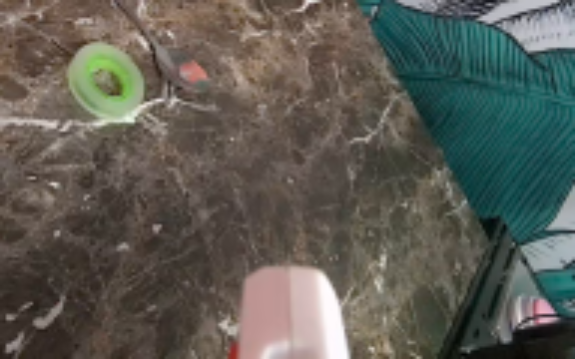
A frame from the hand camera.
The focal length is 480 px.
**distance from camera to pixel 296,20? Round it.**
Roughly 56 centimeters.

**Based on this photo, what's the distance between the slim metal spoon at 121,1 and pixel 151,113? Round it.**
Roughly 9 centimeters.

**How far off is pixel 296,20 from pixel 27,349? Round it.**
Roughly 42 centimeters.

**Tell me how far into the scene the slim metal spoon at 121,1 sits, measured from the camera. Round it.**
Roughly 38 centimeters.

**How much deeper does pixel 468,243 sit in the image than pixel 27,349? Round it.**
Roughly 40 centimeters.

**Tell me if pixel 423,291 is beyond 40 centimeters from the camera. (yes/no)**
Yes.

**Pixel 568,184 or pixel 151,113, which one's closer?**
Pixel 151,113.

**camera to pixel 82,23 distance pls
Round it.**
Roughly 35 centimeters.

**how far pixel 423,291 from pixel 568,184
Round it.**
Roughly 31 centimeters.

